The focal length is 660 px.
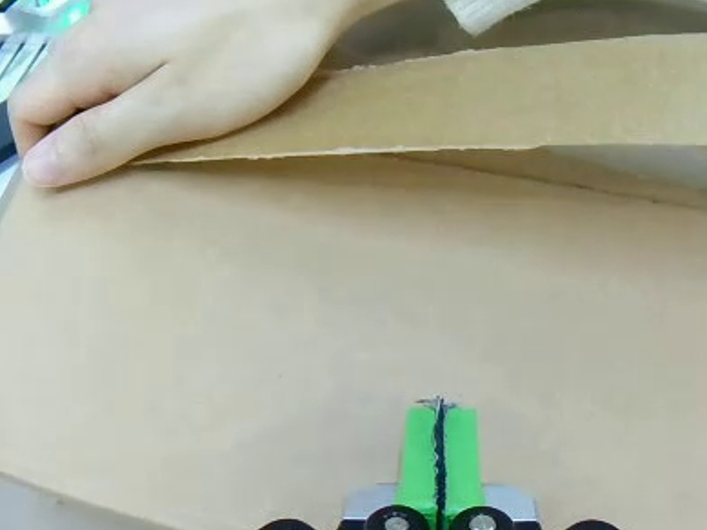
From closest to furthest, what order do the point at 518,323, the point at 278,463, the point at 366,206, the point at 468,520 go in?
the point at 468,520, the point at 278,463, the point at 518,323, the point at 366,206

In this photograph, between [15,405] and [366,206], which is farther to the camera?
[366,206]

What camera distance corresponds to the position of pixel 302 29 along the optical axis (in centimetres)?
19.8

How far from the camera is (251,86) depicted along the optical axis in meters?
0.202

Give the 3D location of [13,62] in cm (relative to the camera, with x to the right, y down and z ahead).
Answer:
(-35.1, -20.4, 59.2)

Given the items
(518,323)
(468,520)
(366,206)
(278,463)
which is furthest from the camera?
(366,206)

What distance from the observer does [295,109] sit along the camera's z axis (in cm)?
21.5

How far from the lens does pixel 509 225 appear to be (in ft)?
0.638

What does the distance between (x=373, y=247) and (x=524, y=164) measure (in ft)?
0.197

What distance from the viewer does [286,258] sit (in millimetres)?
185

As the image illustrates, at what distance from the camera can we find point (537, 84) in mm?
186

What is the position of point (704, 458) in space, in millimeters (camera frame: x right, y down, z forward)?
(91, 51, 151)

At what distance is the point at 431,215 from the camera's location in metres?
0.197

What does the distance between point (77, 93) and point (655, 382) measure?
0.203 meters

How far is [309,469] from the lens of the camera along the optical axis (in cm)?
15.3

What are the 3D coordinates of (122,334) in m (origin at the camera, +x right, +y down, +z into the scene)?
(-0.062, 0.019, 0.170)

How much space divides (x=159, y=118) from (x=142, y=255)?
0.160ft

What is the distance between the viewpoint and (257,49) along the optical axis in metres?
0.198

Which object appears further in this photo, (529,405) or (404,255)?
(404,255)

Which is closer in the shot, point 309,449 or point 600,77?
point 309,449

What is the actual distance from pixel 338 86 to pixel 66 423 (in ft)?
0.444

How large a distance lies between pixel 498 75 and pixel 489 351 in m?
0.085

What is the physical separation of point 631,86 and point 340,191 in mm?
93
